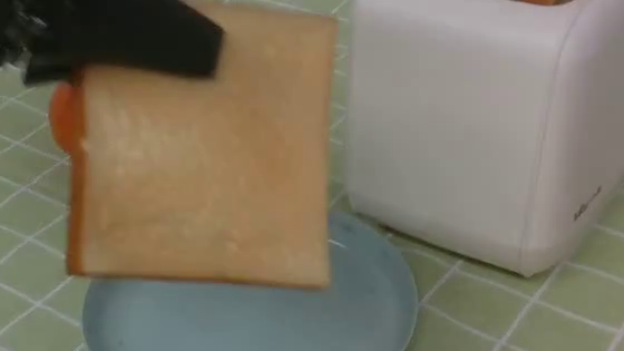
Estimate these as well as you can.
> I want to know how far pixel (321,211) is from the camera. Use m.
0.441 meters
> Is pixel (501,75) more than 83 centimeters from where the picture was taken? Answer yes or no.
no
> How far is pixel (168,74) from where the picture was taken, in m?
0.409 meters
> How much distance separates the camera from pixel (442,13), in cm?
52.6 centimeters
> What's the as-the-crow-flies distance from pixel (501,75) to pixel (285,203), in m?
0.144 meters
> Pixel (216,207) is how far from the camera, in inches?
16.8 inches
